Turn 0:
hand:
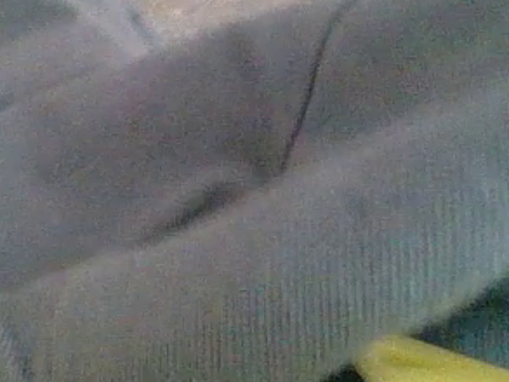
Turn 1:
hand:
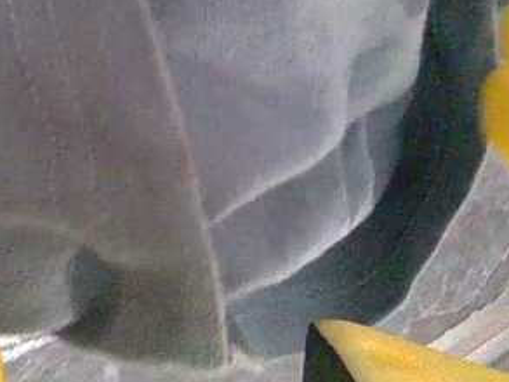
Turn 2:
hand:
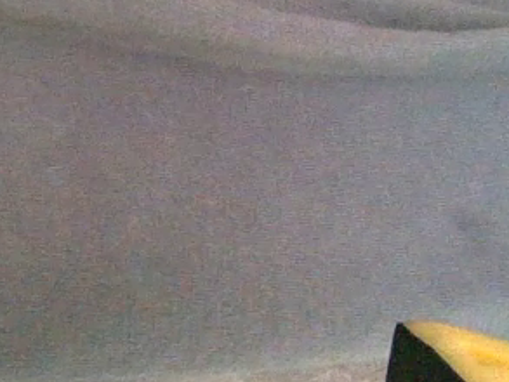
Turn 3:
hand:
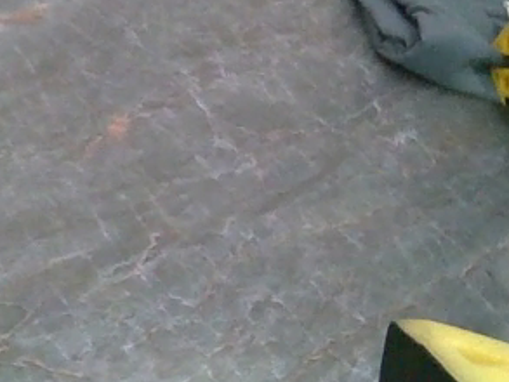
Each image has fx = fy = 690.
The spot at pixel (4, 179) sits 0.34 m from the camera.
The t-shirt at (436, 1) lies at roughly 0.58 m from the camera.
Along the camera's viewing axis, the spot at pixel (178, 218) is 0.37 m out.
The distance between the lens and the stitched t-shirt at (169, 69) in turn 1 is 0.09 m.
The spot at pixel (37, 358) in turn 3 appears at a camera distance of 0.30 m.
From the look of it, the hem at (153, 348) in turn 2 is 0.15 m from the camera.
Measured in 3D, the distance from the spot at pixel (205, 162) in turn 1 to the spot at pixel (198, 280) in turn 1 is 0.02 m.
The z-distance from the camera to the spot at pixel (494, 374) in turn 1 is 0.08 m.
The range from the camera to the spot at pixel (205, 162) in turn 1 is 0.10 m.
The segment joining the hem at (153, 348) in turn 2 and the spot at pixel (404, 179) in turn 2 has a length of 0.07 m.
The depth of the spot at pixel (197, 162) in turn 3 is 0.40 m.
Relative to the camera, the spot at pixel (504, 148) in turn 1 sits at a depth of 0.14 m.
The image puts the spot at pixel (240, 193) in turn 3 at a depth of 0.40 m.
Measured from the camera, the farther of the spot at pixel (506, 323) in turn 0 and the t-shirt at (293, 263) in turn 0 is the spot at pixel (506, 323) in turn 0.
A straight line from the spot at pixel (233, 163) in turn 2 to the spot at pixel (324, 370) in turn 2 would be 0.05 m long.
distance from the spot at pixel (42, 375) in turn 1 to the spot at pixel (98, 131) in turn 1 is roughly 0.10 m
